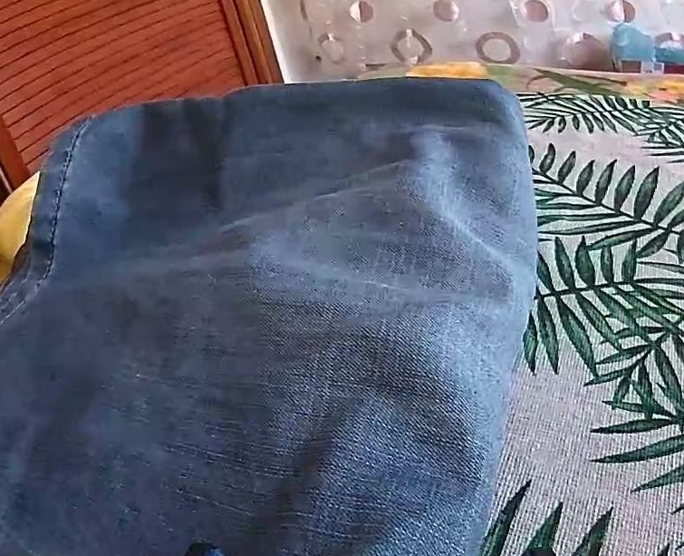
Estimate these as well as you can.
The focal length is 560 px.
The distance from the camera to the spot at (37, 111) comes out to 863 mm.
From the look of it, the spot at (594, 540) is 127 mm from the camera.
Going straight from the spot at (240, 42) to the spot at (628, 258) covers 1318 mm.
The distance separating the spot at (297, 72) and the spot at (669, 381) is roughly 2467 mm.
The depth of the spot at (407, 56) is 2198 mm.
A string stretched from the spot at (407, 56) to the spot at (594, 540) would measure 2293 mm.
